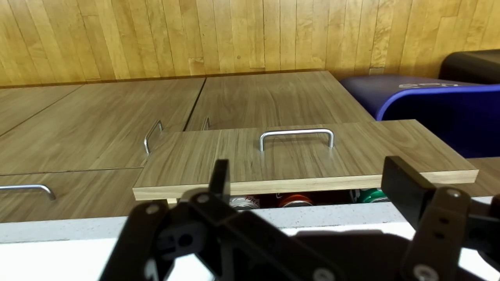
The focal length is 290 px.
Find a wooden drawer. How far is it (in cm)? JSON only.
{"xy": [261, 100], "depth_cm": 78.4}
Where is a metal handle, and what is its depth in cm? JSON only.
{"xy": [308, 131], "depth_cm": 40.7}
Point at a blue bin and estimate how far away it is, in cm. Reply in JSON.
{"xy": [454, 106], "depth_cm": 75.3}
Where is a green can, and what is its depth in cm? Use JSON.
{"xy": [370, 195], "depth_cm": 37.4}
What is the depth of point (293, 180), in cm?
34.6
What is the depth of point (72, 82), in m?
1.095
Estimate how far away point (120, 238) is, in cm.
9.4
